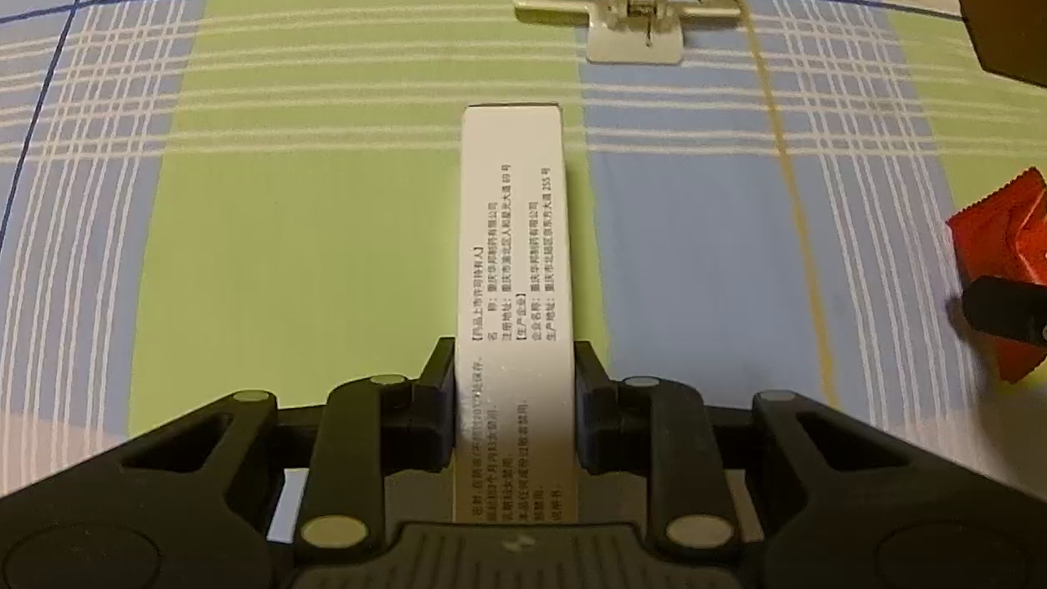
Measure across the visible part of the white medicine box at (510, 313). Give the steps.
Real span ≈ 2.6 cm
Opposite edges: (457, 313), (572, 313)
Apparent span = 572 − 457 = 115 px
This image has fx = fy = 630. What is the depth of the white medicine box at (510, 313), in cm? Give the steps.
Depth = focal length × real span / apparent span = 630 × 2.6 / 115 = 14.2 cm
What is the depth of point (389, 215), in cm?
19.1
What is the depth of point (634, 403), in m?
0.104
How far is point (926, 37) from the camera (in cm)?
23.3
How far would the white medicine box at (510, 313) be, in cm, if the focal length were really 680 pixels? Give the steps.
Depth = focal length × real span / apparent span = 680 × 2.6 / 115 = 15.4 cm
